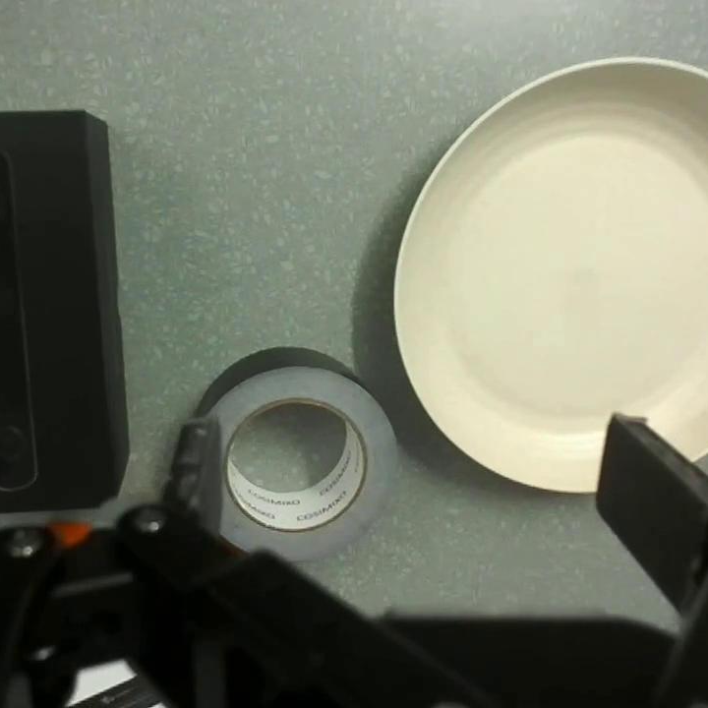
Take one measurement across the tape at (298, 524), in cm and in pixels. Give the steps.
Physical span ≈ 12.4 cm
Edges: (280, 348), (321, 555)
Apparent span = √((321 - 280)² + (555 - 348)²) = 211 px
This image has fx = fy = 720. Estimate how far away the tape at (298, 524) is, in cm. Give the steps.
Distance from the camera = focal length × physical span / apparent span = 720 × 12.4 / 211 = 42.3 cm
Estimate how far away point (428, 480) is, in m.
0.48
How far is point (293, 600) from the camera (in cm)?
9.0
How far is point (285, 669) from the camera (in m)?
0.08
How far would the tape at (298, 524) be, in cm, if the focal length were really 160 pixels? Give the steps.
Distance from the camera = focal length × physical span / apparent span = 160 × 12.4 / 211 = 9.4 cm
